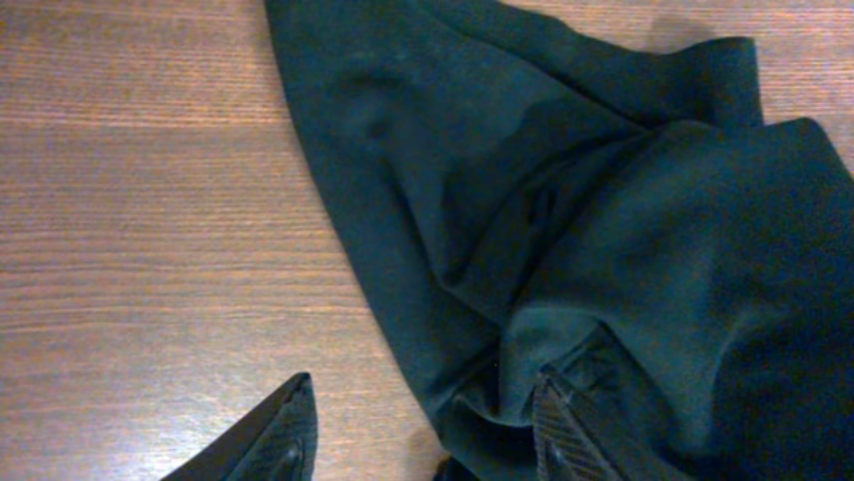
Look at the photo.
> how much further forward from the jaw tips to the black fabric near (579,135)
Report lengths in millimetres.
167 millimetres
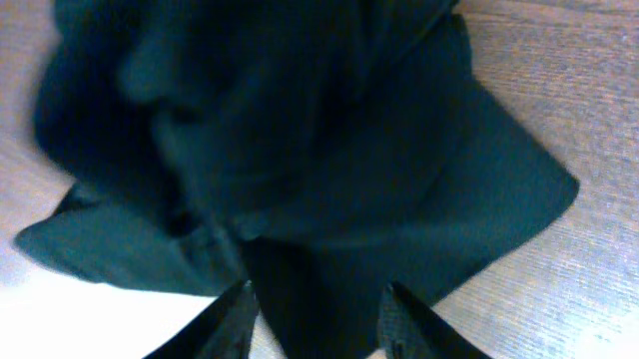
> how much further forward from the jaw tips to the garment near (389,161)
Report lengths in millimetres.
61 millimetres
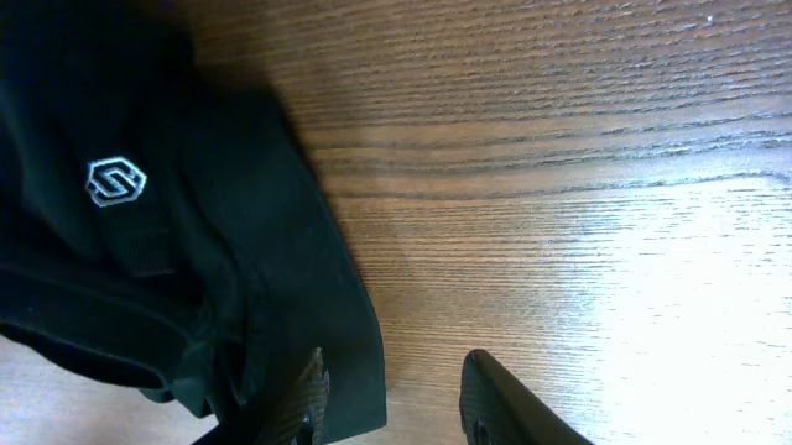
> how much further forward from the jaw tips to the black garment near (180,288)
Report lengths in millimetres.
58 millimetres
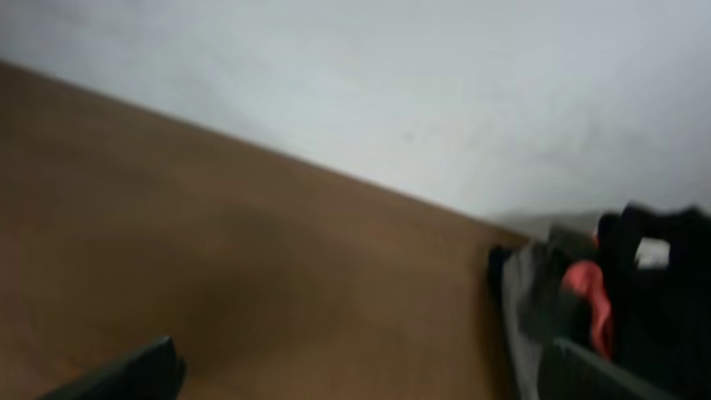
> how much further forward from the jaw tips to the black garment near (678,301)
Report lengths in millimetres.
190 millimetres
